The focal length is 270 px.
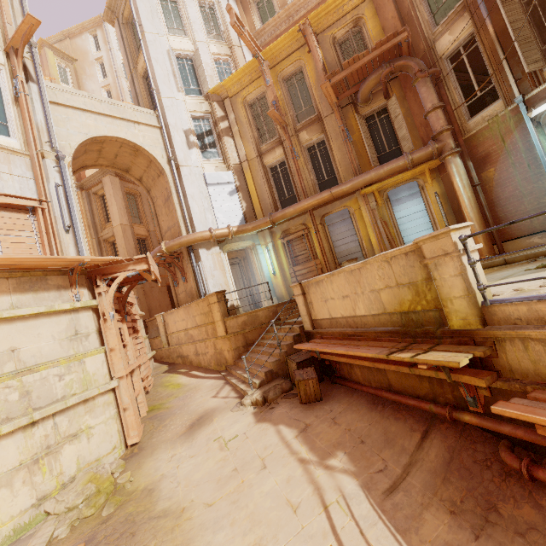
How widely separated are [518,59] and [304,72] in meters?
8.62

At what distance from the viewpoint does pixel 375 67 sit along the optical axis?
37.2 feet

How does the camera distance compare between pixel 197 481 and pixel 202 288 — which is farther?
pixel 202 288

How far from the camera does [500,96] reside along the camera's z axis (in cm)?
916

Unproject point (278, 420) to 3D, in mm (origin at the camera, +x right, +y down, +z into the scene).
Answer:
(128, 3405, 6316)

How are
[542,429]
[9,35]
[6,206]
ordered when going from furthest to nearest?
[9,35]
[6,206]
[542,429]

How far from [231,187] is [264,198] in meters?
1.88

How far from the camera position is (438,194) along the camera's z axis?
11.1 metres

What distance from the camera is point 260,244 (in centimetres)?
1459

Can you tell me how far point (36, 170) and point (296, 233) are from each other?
1027cm

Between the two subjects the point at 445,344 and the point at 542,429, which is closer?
the point at 542,429

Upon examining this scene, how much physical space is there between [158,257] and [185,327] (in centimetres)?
366

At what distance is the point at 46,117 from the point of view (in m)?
9.61

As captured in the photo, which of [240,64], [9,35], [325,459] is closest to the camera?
[325,459]

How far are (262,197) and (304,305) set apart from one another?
8.47 meters

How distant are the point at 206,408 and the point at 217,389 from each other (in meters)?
1.28

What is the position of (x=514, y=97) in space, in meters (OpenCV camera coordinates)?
(7.64, -5.54, 8.62)

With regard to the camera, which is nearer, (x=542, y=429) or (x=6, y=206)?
(x=542, y=429)

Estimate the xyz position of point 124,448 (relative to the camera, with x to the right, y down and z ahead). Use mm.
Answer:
(-3766, 4435, 6906)

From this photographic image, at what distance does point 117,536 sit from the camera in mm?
4473

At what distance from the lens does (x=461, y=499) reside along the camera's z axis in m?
3.58

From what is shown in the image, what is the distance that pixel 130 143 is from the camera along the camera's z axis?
510 inches

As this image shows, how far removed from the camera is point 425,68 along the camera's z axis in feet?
33.5
